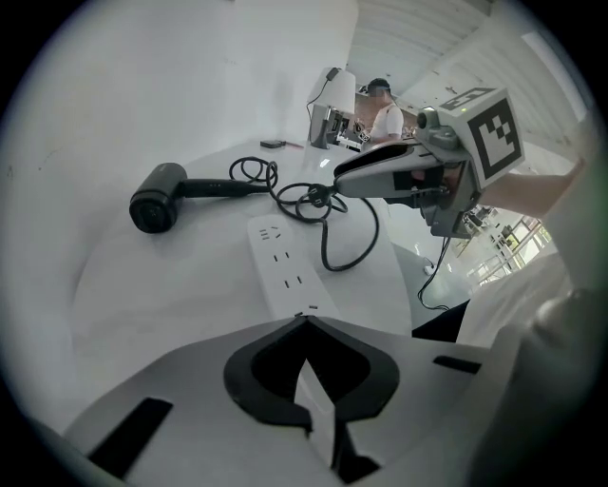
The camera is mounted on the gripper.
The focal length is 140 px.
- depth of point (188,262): 6 inches.
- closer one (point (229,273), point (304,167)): Point (229,273).
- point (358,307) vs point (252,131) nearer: Point (358,307).
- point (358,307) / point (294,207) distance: 7 inches.
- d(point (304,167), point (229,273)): 15 inches.
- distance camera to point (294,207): 10 inches.
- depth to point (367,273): 8 inches.
